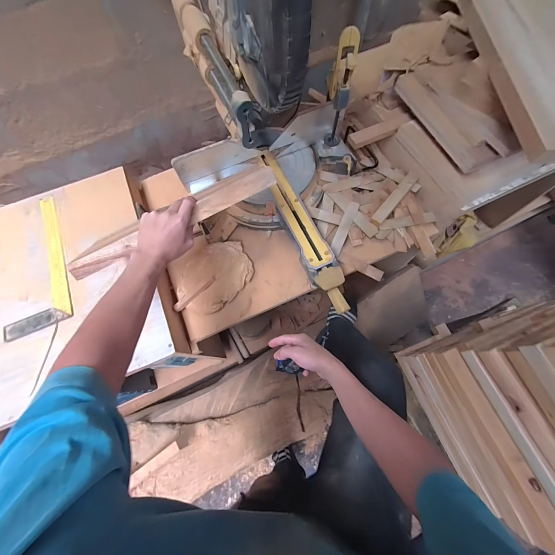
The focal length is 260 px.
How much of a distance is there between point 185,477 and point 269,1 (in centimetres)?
134.0

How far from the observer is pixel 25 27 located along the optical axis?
0.855 metres

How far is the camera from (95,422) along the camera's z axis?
9.39 inches

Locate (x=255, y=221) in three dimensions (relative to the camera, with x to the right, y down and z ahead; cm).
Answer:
(-6.8, -17.3, 79.4)

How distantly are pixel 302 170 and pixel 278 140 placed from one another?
111mm

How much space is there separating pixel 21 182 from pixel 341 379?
170.6 cm

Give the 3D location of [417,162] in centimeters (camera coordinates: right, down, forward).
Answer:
(43.3, -35.7, 79.2)

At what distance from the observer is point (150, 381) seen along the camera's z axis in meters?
1.074

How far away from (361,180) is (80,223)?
2.820 ft

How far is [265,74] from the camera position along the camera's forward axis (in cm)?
45.7

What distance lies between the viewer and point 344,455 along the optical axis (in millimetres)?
517

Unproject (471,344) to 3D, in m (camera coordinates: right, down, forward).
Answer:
(0.464, 0.159, 0.613)

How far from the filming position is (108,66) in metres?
1.038

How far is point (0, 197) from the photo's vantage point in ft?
4.115

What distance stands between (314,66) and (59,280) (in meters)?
1.607

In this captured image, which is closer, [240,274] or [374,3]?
[240,274]

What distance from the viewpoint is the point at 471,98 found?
623mm

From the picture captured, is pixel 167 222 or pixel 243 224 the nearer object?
pixel 167 222

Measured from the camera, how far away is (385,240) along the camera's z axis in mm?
781

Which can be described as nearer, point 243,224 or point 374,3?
point 243,224

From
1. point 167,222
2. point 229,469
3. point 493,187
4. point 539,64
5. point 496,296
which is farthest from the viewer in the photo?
point 496,296

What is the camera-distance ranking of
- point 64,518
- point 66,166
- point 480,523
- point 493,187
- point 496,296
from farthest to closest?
point 496,296 → point 66,166 → point 493,187 → point 480,523 → point 64,518

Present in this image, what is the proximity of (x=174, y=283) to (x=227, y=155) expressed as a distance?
40.1cm
